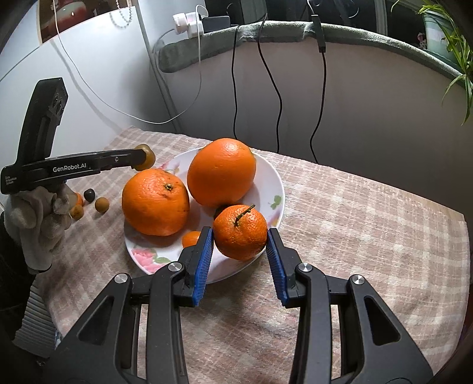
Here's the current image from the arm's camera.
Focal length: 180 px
The small orange fruit at column 191, row 238 is the goal; which way does the stemmed mandarin at column 240, row 232 move relative to the camera: farther or closer?
[a] farther [b] closer
Answer: a
right or left: where does the dark fruit at column 89, row 194 have to go to get to the small orange fruit at column 191, row 238?
[a] right [b] left
Answer: a
The stemmed mandarin at column 240, row 232 is fixed in place; which horizontal direction should the dark fruit at column 89, row 194 be shifted to reach it?
[a] left [b] right
Answer: b
Is the stemmed mandarin at column 240, row 232 narrow enough to fit between fingers that open to 2 centimeters?
[a] Yes [b] No
Answer: b
Would you say the stemmed mandarin at column 240, row 232 is closer to the viewer than the dark fruit at column 89, row 194, or farther from the viewer?
[a] farther [b] closer
Answer: b
